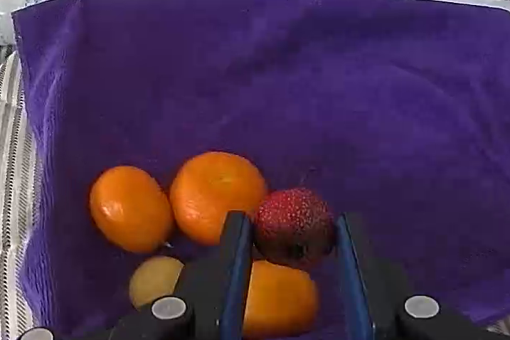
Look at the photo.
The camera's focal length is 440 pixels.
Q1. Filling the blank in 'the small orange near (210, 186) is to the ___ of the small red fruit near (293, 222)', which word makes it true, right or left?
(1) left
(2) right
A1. 1

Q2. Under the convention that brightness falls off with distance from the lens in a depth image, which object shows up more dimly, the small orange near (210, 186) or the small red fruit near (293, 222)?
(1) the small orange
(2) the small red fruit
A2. 1

